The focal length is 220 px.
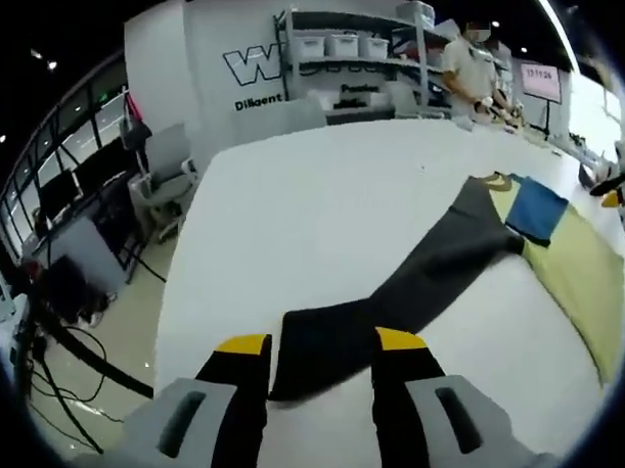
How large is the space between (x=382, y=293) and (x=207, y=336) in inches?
6.62

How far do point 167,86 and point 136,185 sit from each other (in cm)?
104.0

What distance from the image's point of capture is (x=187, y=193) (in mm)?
1644

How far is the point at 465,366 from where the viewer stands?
0.367ft

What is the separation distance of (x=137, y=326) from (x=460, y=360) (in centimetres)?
164.7

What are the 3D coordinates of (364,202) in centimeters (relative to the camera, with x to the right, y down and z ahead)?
(7.7, -4.6, 31.5)

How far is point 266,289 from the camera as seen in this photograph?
21.1 cm

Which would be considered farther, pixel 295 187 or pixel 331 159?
pixel 331 159

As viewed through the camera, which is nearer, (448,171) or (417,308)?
(417,308)

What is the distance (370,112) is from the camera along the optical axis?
2.087 meters

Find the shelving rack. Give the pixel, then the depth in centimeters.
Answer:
(339, 52), 149.1 centimeters

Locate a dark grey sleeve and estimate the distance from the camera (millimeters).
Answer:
[421, 277], 182 millimeters

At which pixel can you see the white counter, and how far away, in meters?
[318, 195], 0.350 meters

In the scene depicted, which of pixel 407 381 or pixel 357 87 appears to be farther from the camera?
pixel 357 87

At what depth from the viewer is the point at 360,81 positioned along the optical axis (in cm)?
223.6

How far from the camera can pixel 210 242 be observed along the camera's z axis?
290 millimetres

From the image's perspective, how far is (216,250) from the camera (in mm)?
274

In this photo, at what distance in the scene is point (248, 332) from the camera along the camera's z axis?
173mm

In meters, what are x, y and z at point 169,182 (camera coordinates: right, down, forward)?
(-1.358, -0.493, 1.696)

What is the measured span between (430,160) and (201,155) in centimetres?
235.7
